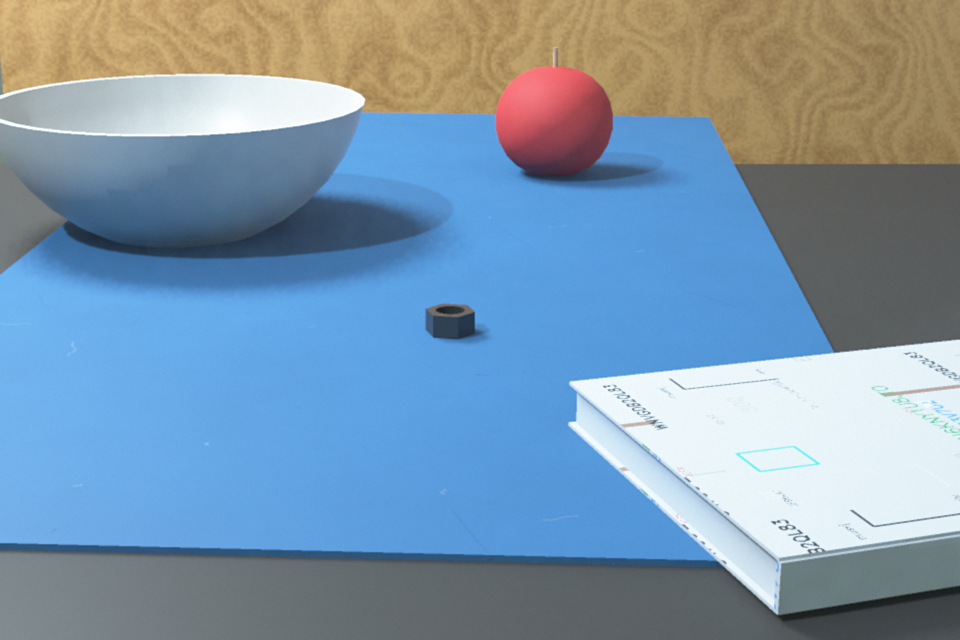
How much depth separates the point at (805, 410) from the bowl at (177, 169)?
a. 6 centimeters
b. 18 centimeters
c. 10 centimeters
b.
the depth at the nut at (450, 321)?
a. 100 centimeters
b. 58 centimeters
b.
Distance from the nut at (450, 321) to the bowl at (177, 169)?
a. 24 centimeters
b. 15 centimeters
c. 40 centimeters
b.
Tell me which of the point at (839, 114) and the point at (874, 392) is more distant from the lens.
a. the point at (839, 114)
b. the point at (874, 392)
a.
Distance of the point at (680, 294) from the lens?
a. 45 centimeters
b. 64 centimeters
b.
Tell me how far it is between the point at (577, 163) and the point at (839, 114).
a. 152 centimeters
b. 49 centimeters
c. 86 centimeters
d. 27 centimeters
b.
What depth would a depth sensor at the camera report for the point at (577, 163)?
a. 84 centimeters
b. 47 centimeters
c. 26 centimeters
d. 15 centimeters
a.
Checking: how far is the point at (469, 484) from my camera right now?
a. 21 centimeters
b. 208 centimeters
c. 97 centimeters
d. 46 centimeters
d.
